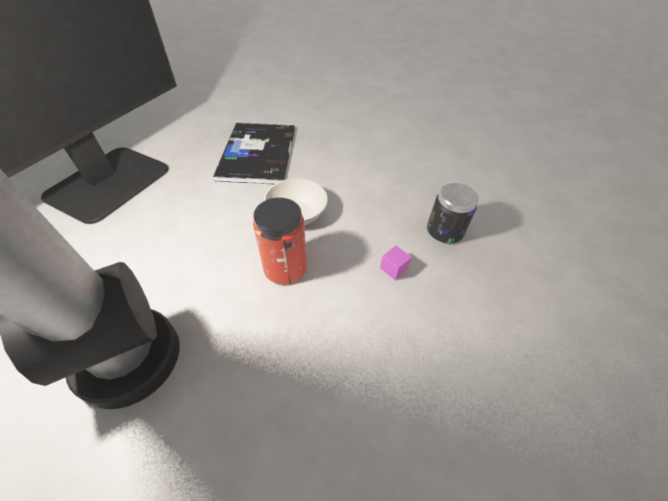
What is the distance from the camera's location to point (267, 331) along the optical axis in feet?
1.800

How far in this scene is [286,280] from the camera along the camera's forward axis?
59.2 centimetres

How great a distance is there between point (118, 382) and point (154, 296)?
0.161m

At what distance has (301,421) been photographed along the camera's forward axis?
1.529 ft

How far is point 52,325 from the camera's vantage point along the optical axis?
342 millimetres

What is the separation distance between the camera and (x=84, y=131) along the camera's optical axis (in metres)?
0.679

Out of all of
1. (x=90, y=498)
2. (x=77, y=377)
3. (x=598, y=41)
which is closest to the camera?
(x=90, y=498)

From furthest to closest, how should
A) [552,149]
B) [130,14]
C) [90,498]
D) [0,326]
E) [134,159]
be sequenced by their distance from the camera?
[552,149] → [134,159] → [130,14] → [90,498] → [0,326]

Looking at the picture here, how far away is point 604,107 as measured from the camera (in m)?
1.050

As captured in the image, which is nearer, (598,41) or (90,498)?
(90,498)

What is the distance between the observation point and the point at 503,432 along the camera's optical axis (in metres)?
0.463

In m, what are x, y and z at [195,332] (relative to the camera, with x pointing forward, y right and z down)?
(0.545, -0.220, 0.131)

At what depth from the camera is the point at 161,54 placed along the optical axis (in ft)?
2.495

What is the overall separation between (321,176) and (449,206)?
0.318m

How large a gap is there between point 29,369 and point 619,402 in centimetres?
74.8

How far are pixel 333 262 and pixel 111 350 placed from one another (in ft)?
1.202

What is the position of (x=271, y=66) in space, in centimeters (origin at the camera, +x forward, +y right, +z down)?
(118.0, -21.4, -63.3)

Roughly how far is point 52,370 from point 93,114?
0.532 meters

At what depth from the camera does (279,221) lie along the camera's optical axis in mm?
509

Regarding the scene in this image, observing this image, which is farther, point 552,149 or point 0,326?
point 552,149

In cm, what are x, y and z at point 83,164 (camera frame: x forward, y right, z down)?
(70.9, -51.9, -17.7)

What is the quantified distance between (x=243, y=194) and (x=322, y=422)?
19.50 inches
